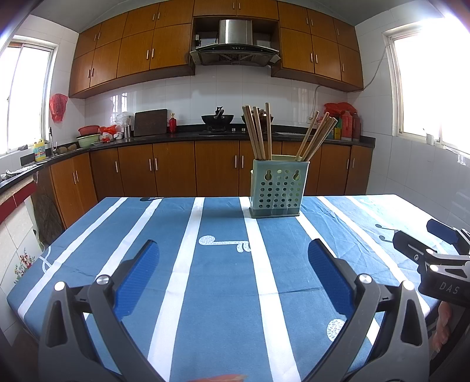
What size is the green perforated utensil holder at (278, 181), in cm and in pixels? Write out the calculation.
Physical span ≈ 15.4 cm
Opposite edges: (277, 216), (280, 155)
Apparent span = √((280 − 277)² + (216 − 155)²) = 61 px
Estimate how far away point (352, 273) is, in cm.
6.9
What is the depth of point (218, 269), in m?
0.27
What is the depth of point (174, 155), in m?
1.47
